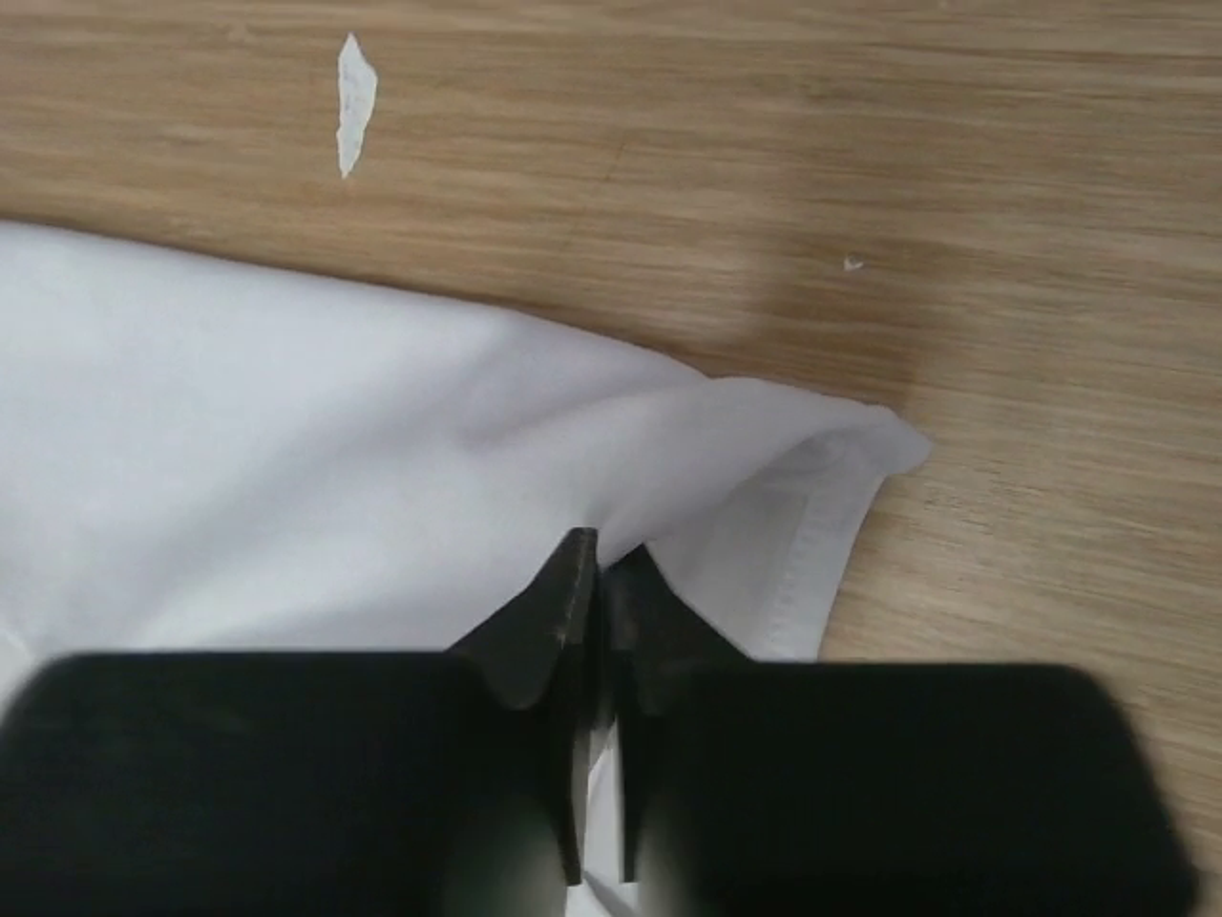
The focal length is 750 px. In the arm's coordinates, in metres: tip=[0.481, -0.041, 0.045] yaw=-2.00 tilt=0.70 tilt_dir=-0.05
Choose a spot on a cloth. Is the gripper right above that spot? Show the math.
Cloth: pixel (256, 457)
Going straight down, the gripper lands at: (623, 523)
Error right in the picture ≈ -0.104 m
Error up in the picture ≈ 0.005 m
Picture right, in the arm's axes = (cos(yaw), sin(yaw)) = (cos(-2.00), sin(-2.00)) = (-0.416, -0.909)
Picture up, in the arm's axes = (-sin(yaw), cos(yaw)) = (0.909, -0.416)
Move = error right × picture right + error up × picture up = -0.104 × (-0.416, -0.909) + 0.005 × (0.909, -0.416) = (0.048, 0.092) m
Target = tip + move = (0.481, -0.041) + (0.048, 0.092) = (0.529, 0.051) m
Length of the move = √(0.048² + 0.092²) = 0.104 m
Lined up (within 0.02 m)? 0.104 ≥ 0.02, so no
